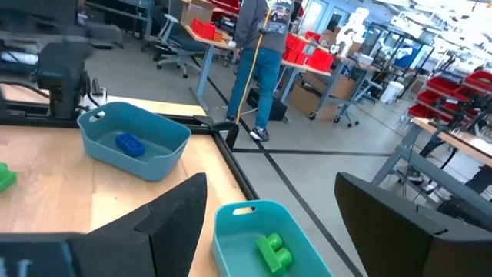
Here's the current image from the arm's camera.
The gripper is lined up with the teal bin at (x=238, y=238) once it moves 2.7 cm to the left and 27.1 cm down.
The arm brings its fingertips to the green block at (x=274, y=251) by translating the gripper 3.4 cm to the right, 27.2 cm down and 23.2 cm forward.
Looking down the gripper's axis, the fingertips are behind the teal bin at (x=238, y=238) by 26.2 cm.
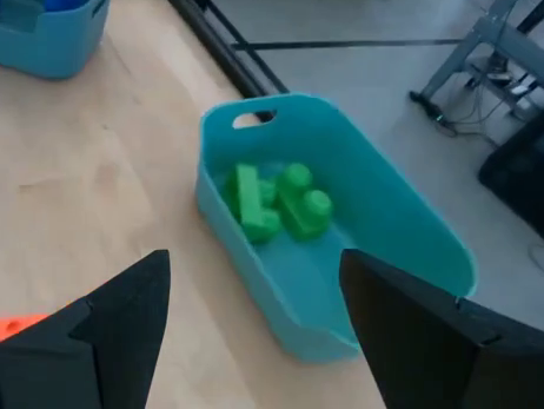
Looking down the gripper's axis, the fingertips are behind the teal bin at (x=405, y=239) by 17.4 cm.
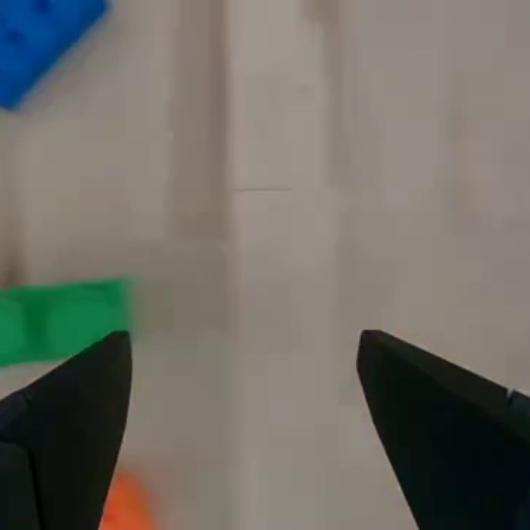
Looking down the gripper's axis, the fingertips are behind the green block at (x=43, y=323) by 8.1 cm.
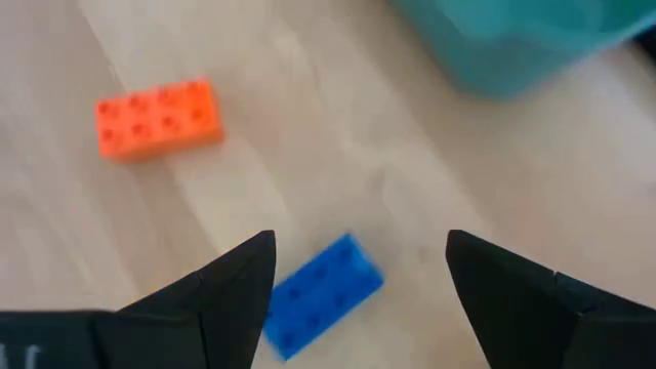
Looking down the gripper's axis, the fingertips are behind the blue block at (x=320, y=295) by 3.8 cm.
